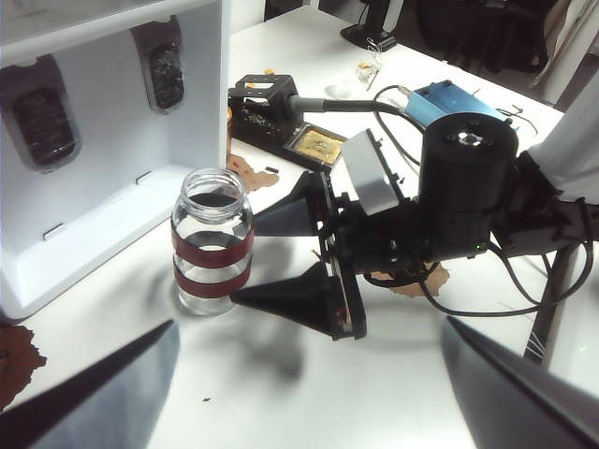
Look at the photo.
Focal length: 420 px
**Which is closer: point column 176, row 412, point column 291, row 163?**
point column 176, row 412

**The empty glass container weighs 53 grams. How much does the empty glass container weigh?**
The empty glass container weighs 53 grams.

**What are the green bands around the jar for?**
The bands are dark red, not green.

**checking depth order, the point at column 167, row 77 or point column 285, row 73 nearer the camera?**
the point at column 167, row 77

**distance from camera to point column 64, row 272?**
36.1 centimetres

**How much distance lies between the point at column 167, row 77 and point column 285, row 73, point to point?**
40.3 centimetres

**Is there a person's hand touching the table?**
No, there is no hand touching the table.

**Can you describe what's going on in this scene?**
A black robotic gripper is positioned around a clear glass jar on a white tabletop. A white box-like structure stands on the left, and cables, a soldering iron in a stand and a blue box sit farther back. Two blurry gripper fingers show at the bottom edge of the view.

